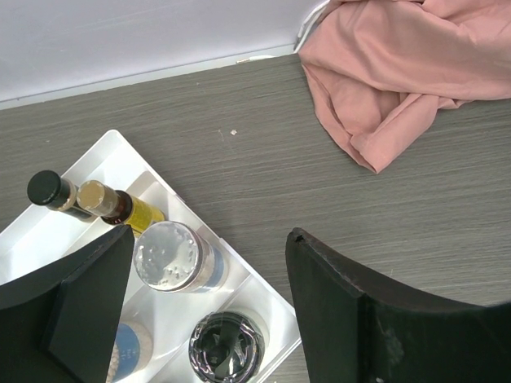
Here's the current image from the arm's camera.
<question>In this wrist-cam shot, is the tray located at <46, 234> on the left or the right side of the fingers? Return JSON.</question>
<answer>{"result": "left"}</answer>
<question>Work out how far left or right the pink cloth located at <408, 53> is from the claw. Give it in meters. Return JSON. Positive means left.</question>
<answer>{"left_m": -0.212}</answer>
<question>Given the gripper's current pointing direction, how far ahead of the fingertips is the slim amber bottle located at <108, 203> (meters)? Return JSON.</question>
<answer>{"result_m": 0.117}</answer>
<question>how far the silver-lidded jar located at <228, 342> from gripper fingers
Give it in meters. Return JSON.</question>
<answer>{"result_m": 0.178}</answer>
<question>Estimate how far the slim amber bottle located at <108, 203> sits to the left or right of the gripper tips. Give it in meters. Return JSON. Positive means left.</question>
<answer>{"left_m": 0.092}</answer>
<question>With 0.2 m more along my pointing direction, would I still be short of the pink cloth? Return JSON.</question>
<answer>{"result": true}</answer>
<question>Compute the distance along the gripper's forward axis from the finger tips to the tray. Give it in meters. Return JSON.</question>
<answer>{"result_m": 0.185}</answer>
